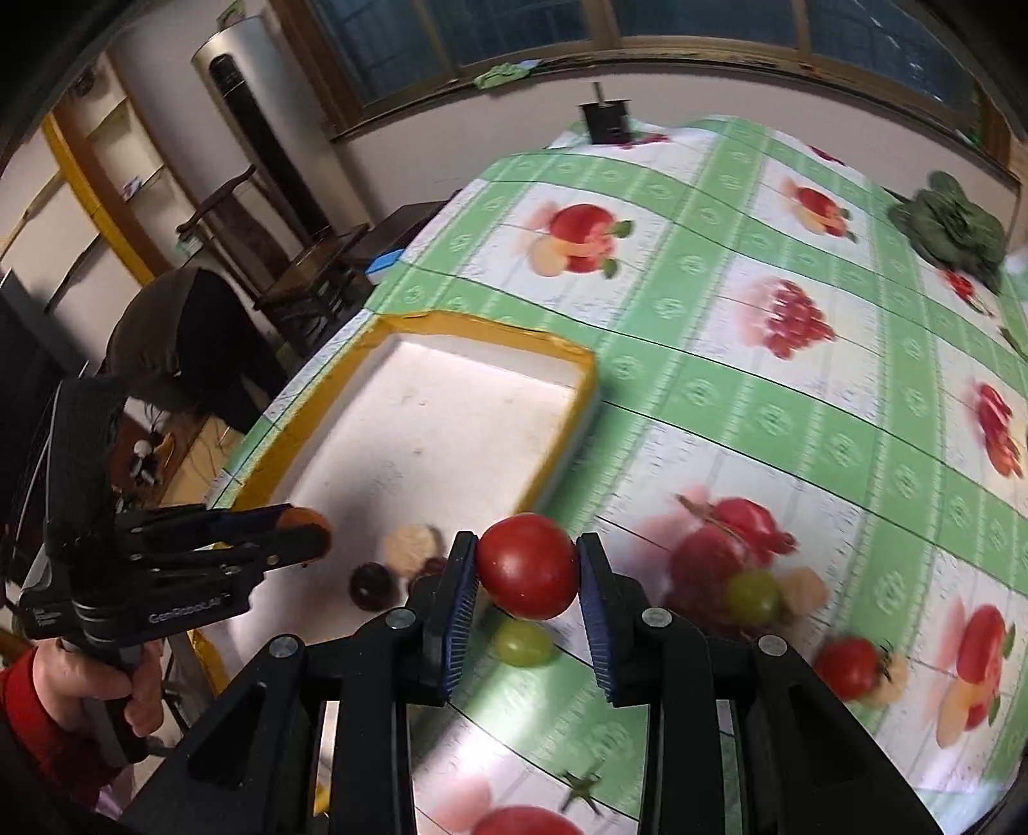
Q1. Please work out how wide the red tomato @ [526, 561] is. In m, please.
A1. 0.028

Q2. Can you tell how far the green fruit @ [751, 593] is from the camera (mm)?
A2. 141

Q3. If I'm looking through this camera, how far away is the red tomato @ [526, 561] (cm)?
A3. 10.3

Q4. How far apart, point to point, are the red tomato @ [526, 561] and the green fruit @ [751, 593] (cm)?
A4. 10.9

